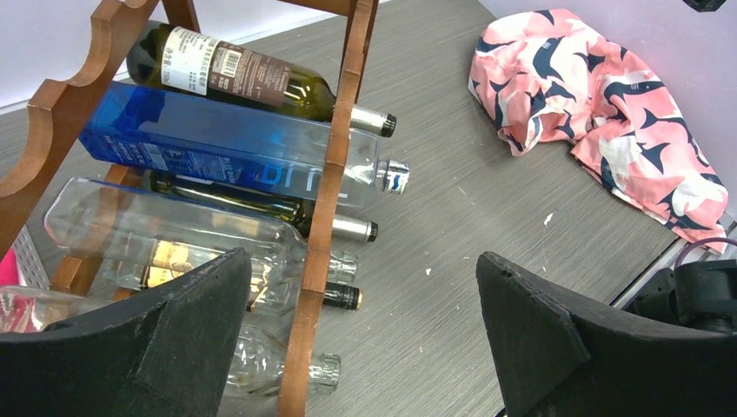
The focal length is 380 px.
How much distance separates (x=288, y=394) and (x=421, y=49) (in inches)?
27.41

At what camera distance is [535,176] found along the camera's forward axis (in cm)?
64.3

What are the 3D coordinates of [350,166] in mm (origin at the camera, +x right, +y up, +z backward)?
(-16, 42, -355)

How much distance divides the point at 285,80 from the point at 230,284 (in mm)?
320

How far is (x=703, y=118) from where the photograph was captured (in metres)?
0.639

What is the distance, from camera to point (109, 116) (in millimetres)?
333

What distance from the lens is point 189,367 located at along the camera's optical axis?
0.097 meters

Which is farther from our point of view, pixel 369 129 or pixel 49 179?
pixel 369 129

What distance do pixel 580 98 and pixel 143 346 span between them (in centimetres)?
68.6

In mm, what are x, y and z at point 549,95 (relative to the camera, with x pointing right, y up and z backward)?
(284, 181, -583)

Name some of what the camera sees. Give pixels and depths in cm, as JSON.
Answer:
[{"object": "blue bottle", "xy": [217, 143], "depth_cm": 33.7}, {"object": "labelled wine bottle", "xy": [228, 71], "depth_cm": 38.7}]

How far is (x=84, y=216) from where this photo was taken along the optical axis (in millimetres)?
308

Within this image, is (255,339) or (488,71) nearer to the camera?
(255,339)

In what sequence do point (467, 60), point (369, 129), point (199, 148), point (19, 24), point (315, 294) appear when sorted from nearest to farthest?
point (315, 294)
point (199, 148)
point (369, 129)
point (19, 24)
point (467, 60)

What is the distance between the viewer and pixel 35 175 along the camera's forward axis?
252mm

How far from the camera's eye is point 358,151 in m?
0.363

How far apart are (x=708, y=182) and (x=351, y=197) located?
60.5cm

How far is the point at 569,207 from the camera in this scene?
0.626 meters
